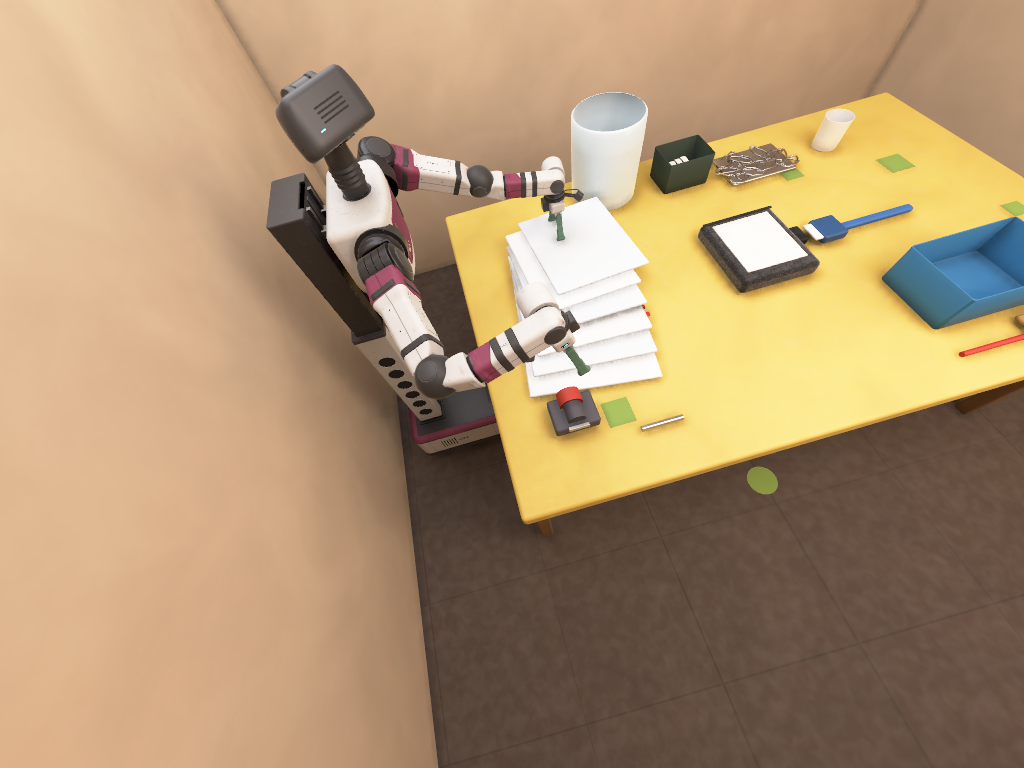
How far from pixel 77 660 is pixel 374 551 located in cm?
88.6

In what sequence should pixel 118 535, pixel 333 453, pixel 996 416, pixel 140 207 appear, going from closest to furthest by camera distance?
pixel 118 535 → pixel 140 207 → pixel 333 453 → pixel 996 416

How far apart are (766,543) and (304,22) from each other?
266.8cm

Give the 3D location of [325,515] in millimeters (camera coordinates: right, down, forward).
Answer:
(-533, 375, 1093)

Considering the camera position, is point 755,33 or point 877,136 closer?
point 877,136

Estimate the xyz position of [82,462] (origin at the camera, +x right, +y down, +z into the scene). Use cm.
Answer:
(-60.4, 11.0, 53.8)

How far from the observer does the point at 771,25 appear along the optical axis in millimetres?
1808

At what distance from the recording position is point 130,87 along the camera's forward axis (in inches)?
32.49

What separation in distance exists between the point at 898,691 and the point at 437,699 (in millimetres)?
1582

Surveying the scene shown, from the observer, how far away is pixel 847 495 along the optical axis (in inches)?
62.02

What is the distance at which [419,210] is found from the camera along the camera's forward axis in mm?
2153

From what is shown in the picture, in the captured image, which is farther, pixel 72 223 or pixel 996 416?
pixel 996 416

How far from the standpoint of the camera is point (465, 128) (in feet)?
6.089

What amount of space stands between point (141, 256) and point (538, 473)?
0.979m

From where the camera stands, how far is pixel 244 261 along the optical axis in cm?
105.5

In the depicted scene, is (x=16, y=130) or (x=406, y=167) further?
(x=406, y=167)

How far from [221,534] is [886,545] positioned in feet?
7.084

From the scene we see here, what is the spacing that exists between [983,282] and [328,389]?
2.095 m

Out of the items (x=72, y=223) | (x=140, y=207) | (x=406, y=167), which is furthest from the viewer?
(x=406, y=167)

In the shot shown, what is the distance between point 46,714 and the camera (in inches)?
17.06

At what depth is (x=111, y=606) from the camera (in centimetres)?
52.4

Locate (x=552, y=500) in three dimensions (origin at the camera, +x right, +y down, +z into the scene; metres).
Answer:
(0.108, 0.310, 1.019)

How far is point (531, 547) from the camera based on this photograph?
1637 mm
